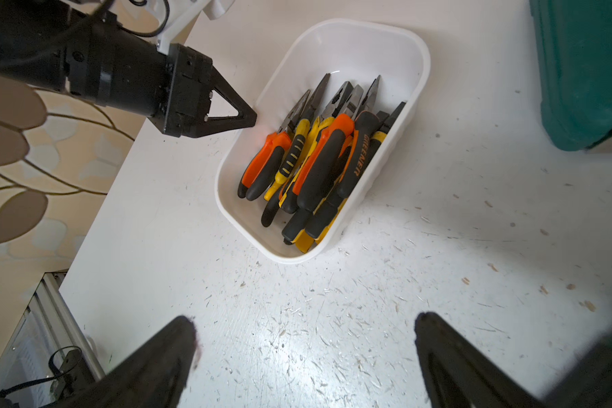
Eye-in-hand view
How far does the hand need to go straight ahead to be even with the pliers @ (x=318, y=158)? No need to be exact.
0.15 m or so.
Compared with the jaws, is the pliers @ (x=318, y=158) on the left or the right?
The pliers @ (x=318, y=158)? right.
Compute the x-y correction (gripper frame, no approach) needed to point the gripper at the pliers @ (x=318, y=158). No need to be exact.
The gripper should go 0.02 m right and 0.02 m up.
